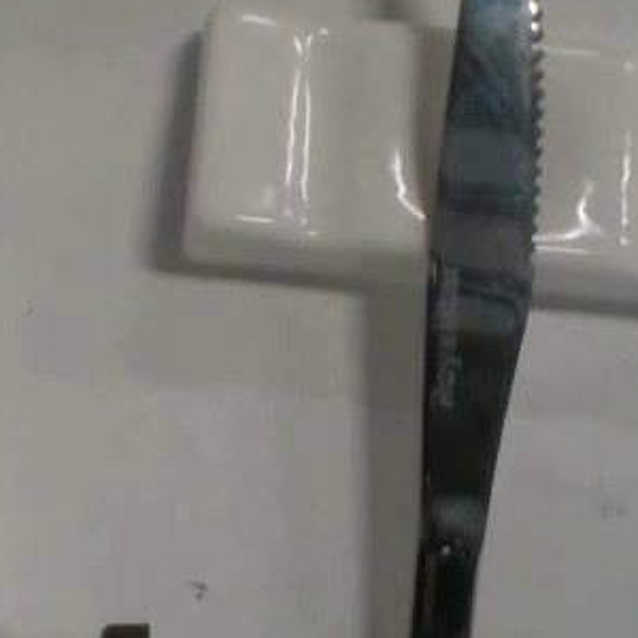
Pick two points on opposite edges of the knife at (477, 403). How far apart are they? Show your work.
True size ~ 1.4 cm
Edge pixels: (424, 400), (507, 406)
Size in the image = sqrt((507 - 424)**2 + (406 - 400)**2) = 83 px
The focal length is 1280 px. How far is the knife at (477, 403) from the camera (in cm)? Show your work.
Depth = focal length * true size / size in the image = 1280 * 1.4 / 83 = 21.6 cm
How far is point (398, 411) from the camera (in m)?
0.23
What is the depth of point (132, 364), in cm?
22.5
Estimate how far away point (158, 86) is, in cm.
22.9
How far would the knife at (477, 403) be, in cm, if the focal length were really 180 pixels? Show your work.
Depth = focal length * true size / size in the image = 180 * 1.4 / 83 = 3.0 cm
